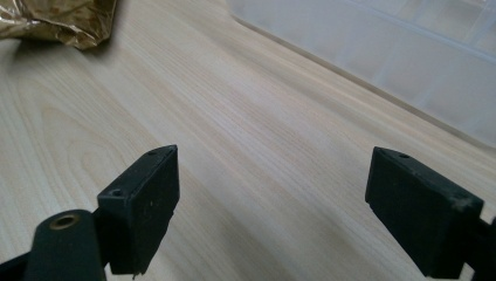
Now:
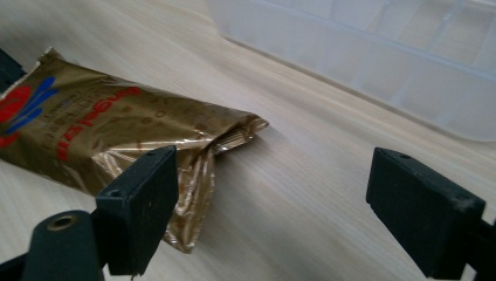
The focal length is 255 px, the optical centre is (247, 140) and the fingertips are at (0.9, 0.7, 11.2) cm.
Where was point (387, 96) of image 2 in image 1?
[410, 96]
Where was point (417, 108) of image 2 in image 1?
[442, 111]
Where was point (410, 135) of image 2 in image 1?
[430, 139]
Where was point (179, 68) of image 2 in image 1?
[184, 47]
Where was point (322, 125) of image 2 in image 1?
[337, 121]
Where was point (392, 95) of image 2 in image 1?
[416, 96]
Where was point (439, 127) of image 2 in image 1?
[462, 132]
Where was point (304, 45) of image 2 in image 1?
[326, 32]
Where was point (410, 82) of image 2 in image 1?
[440, 82]
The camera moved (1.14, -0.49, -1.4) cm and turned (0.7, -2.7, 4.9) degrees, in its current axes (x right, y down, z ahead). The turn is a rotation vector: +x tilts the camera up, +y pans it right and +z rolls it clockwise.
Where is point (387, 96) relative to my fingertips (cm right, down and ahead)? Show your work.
In image 1: (410, 96)
Lens distortion: small
Without the rotation = (410, 96) rotated by (-0.7, 2.7, -4.9) degrees = (423, 83)
Parallax in x = 423 - 387 = 36 px
Pixels from centre = 423 - 247 = 176 px
Depth = (focal length * move right - pixels from centre * move ahead) / parallax = (255 * 1.14 - 176 * (-1.4)) / 36 = (290.7 - (-246.4)) / 36 = 537.1 / 36 = 14.9 cm
Right of the camera = (x - centre x) * depth / focal length = (387 - 247) * 14.9 / 255 = 8.2 cm
Down from the camera = (y - centre y) * depth / focal length = (96 - 140) * 14.9 / 255 = -2.6 cm
Offset = (right, down, depth) - fingertips = (8.2, -2.6, 14.9) - (0.9, 0.7, 11.2) = (7.3, -3.3, 3.7) cm
Between the fingers? no
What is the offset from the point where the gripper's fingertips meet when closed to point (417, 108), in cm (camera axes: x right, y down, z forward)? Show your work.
In image 1: (442, 111)
Lens distortion: small
Without the rotation = (442, 111) rotated by (-0.7, 2.7, -4.9) degrees = (458, 95)
Parallax in x = 458 - 417 = 41 px
Pixels from centre = 458 - 247 = 211 px
Depth = (focal length * move right - pixels from centre * move ahead) / parallax = (255 * 1.14 - 211 * (-1.4)) / 41 = (290.7 - (-295.4)) / 41 = 586.1 / 41 = 14.3 cm
Right of the camera = (x - centre x) * depth / focal length = (417 - 247) * 14.3 / 255 = 9.5 cm
Down from the camera = (y - centre y) * depth / focal length = (108 - 140) * 14.3 / 255 = -1.8 cm
Offset = (right, down, depth) - fingertips = (9.5, -1.8, 14.3) - (0.9, 0.7, 11.2) = (8.6, -2.5, 3.1) cm
Between the fingers? no
